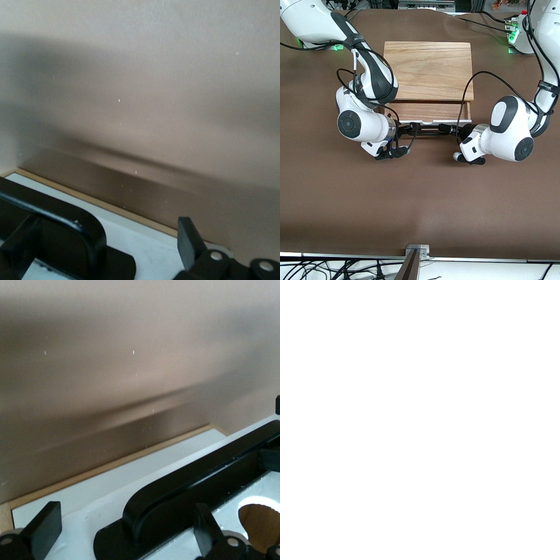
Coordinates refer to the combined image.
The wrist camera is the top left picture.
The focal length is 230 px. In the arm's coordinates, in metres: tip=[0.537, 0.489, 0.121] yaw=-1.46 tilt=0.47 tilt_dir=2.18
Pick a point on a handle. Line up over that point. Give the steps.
Handle: pixel (12, 190)
Spot straight below the gripper: (112, 221)
Error right in the picture ≈ -0.063 m
Error up in the picture ≈ 0.025 m
Picture right, in the arm's axes = (cos(yaw), sin(yaw)) = (cos(-1.46), sin(-1.46)) = (0.111, -0.994)
Picture up, in the arm's axes = (-sin(yaw), cos(yaw)) = (0.994, 0.111)
Move = error right × picture right + error up × picture up = -0.063 × (0.111, -0.994) + 0.025 × (0.994, 0.111) = (0.018, 0.065) m
Target = tip + move = (0.537, 0.489) + (0.018, 0.065) = (0.555, 0.554) m
Distance to move = √(0.018² + 0.065²) = 0.067 m
Lined up to begin with (within 0.02 m)? 0.067 ≥ 0.02, so no
